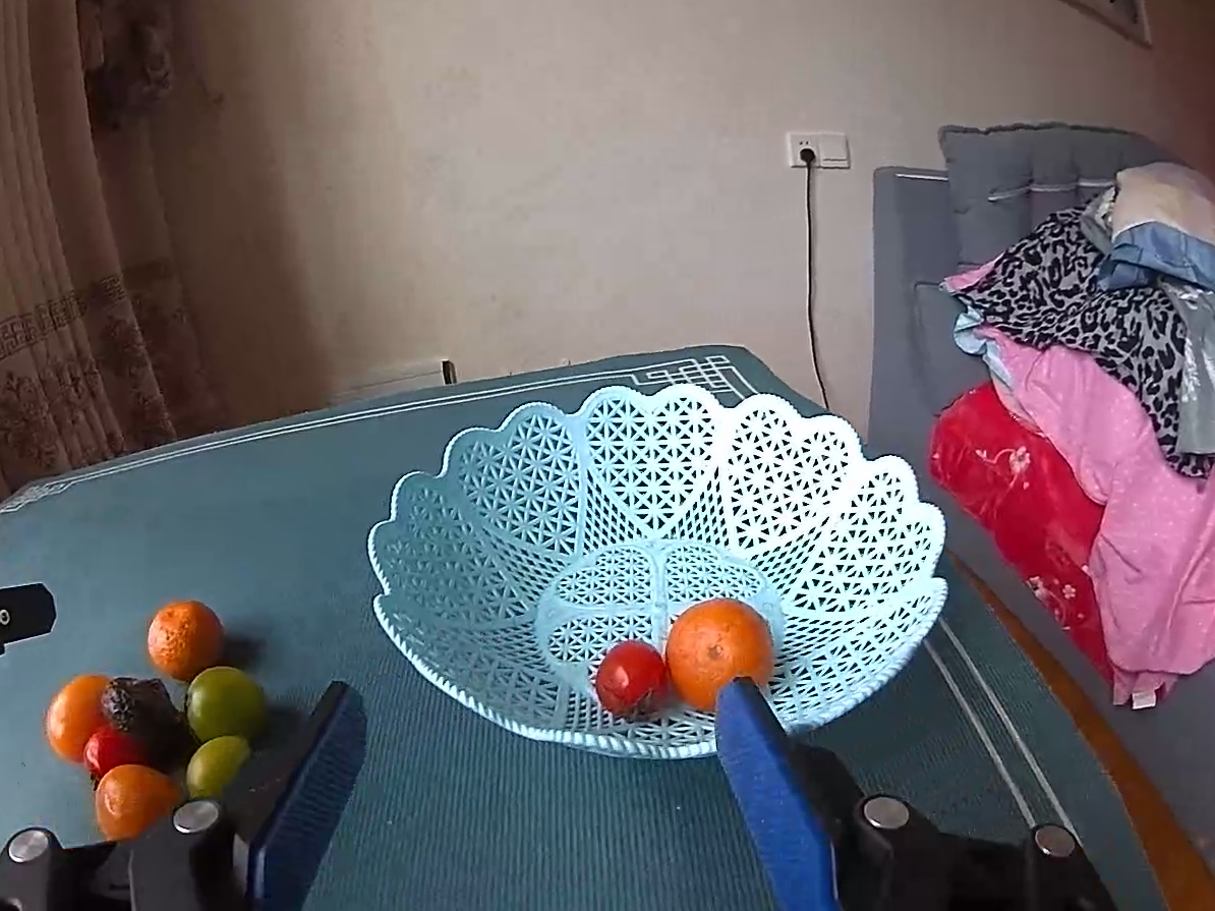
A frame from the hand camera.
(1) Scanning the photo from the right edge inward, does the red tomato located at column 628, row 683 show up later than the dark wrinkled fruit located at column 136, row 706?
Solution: no
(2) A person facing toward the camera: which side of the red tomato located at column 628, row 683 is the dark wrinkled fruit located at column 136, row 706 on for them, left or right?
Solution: right
